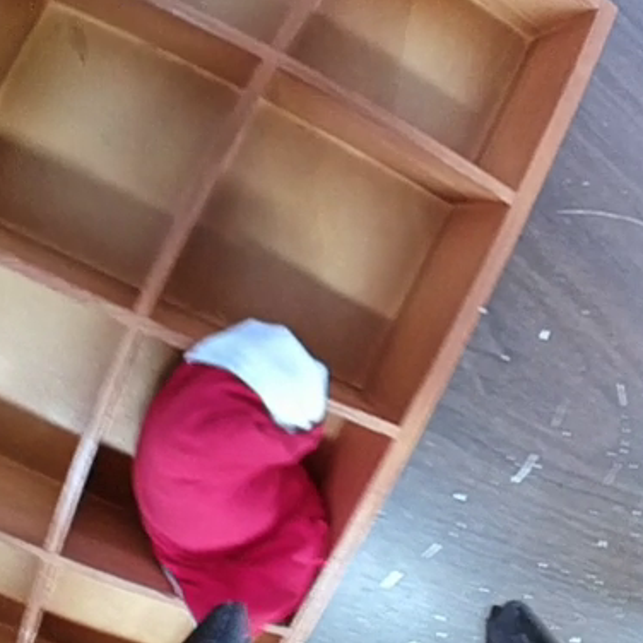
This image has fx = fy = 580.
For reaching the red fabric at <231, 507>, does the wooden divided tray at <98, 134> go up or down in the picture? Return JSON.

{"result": "down"}

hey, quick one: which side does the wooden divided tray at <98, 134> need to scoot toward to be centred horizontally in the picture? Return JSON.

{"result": "right"}

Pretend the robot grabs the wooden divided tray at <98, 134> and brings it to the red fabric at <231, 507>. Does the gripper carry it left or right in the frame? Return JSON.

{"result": "right"}

